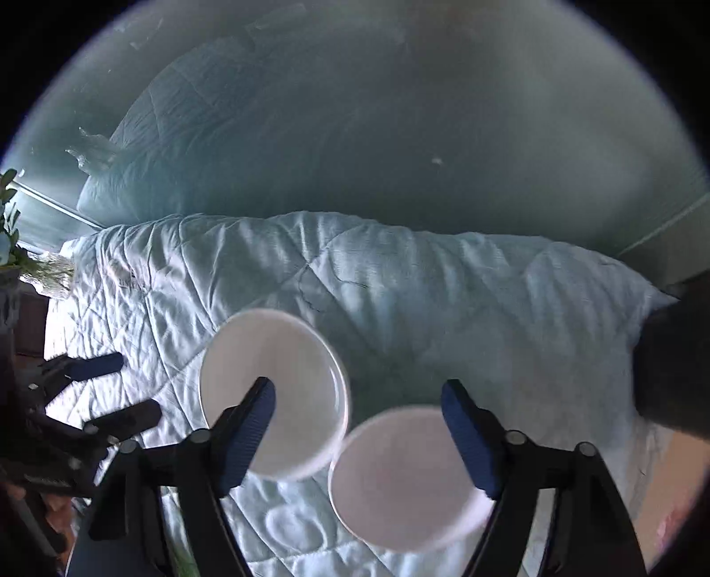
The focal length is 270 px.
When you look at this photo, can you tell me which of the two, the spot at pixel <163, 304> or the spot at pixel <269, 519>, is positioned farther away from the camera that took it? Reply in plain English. In terms of distance to the camera, between the spot at pixel <163, 304> and the spot at pixel <269, 519> the larger belongs to the spot at pixel <163, 304>.
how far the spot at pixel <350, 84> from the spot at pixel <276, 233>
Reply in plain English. The actual distance between the spot at pixel <350, 84> and the spot at pixel <276, 233> is close to 18.6 cm.
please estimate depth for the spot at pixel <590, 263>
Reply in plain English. The z-distance from the camera to the spot at pixel <590, 263> is 16.9 cm.
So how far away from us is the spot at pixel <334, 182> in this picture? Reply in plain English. The range from the camera to the spot at pixel <334, 182> is 26.0 cm.
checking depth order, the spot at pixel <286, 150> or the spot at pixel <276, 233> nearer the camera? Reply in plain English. In the depth comparison of the spot at pixel <286, 150> and the spot at pixel <276, 233>, the closer one is the spot at pixel <276, 233>.
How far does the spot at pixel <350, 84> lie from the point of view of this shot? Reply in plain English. In camera coordinates, the spot at pixel <350, 84> has a depth of 22.1 cm.
